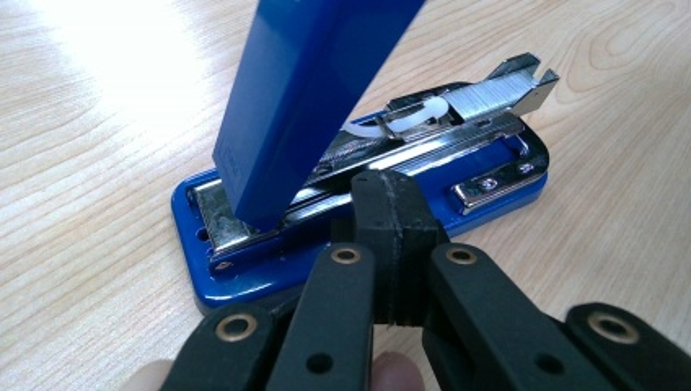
Prompt: Give the depth of pixel x=564, y=253 relative to the camera.
Response: The camera is 5.0 inches from pixel x=564, y=253.

Prompt: Give the depth of pixel x=556, y=196 relative to the camera.
Response: The camera is 5.6 inches from pixel x=556, y=196.

Prompt: Give the depth of pixel x=639, y=95 relative to the camera.
Response: The camera is 7.2 inches from pixel x=639, y=95.

Prompt: Give the depth of pixel x=411, y=114 relative to the camera.
Response: The camera is 4.5 inches from pixel x=411, y=114.

Prompt: Give the depth of pixel x=613, y=127 relative to the camera.
Response: The camera is 6.6 inches from pixel x=613, y=127.

Prompt: Give the depth of pixel x=589, y=49 relative to the camera.
Response: The camera is 8.0 inches from pixel x=589, y=49.

Prompt: How far is pixel x=556, y=196 to pixel x=639, y=95?
Response: roughly 3.8 inches

